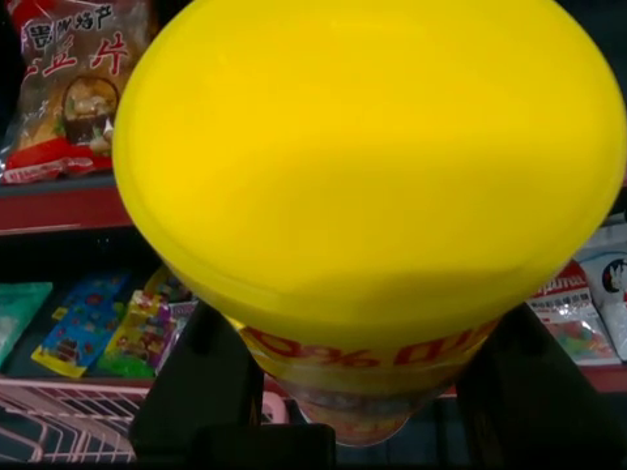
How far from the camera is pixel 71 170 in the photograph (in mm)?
432

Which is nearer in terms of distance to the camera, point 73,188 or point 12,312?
point 73,188

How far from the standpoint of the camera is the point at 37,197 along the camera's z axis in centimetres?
42.7

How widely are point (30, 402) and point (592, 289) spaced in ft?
2.750

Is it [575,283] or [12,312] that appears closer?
[575,283]

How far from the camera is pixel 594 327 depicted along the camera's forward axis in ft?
2.112

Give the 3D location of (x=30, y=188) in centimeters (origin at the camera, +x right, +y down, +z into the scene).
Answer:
(-28.2, -4.6, 42.9)

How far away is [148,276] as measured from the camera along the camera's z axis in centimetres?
85.4

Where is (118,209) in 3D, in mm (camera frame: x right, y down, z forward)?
(-187, -24, 412)

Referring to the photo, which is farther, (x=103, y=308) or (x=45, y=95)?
(x=103, y=308)

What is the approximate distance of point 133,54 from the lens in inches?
17.74

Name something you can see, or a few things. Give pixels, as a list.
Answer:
- yellow-lidded chip can (372,170)
- pink cart (20,411)

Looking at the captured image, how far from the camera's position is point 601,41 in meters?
0.474

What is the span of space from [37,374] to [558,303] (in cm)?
89.5

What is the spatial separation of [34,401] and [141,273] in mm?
339

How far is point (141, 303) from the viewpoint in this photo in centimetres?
79.8

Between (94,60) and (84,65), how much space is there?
0.012 meters

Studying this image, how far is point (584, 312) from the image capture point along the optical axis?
65.0 centimetres
